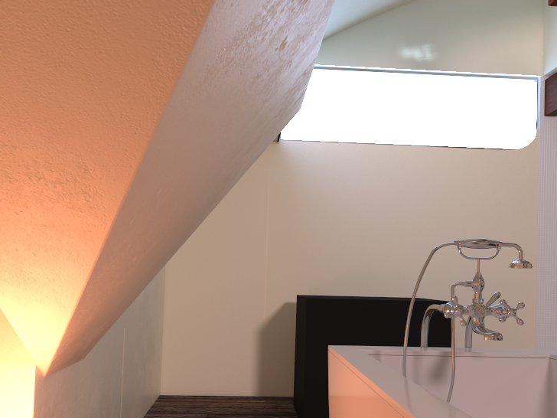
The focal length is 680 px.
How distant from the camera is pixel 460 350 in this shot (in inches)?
86.8

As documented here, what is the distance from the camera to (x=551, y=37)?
526 centimetres

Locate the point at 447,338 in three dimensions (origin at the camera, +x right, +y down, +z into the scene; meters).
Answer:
(1.00, 0.77, 3.95)

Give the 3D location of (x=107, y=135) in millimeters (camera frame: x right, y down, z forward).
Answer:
(-288, -122, 1166)

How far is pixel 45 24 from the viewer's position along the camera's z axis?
98cm

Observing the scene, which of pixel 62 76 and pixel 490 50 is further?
pixel 490 50

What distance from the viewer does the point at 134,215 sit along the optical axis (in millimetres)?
1488

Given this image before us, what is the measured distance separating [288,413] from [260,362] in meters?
0.68

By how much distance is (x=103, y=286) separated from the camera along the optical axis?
1804mm

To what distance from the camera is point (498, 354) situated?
2158 mm

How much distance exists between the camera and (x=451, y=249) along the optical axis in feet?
16.8

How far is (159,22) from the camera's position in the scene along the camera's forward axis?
98cm

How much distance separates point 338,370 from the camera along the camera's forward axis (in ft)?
6.56

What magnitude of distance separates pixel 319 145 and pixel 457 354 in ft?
10.5

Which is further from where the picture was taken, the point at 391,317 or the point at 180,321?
the point at 180,321

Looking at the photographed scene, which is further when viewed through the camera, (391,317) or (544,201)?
(544,201)

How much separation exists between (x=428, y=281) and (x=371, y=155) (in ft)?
3.47

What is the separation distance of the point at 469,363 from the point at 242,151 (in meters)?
1.00

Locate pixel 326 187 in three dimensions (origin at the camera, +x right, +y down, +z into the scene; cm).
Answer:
(36, -16, 514)

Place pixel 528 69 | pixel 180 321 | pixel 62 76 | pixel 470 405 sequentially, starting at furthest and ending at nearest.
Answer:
pixel 528 69 → pixel 180 321 → pixel 470 405 → pixel 62 76

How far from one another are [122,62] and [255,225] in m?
4.06

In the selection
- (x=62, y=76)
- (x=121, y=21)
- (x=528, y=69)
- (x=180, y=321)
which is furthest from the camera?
(x=528, y=69)

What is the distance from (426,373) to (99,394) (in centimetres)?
147
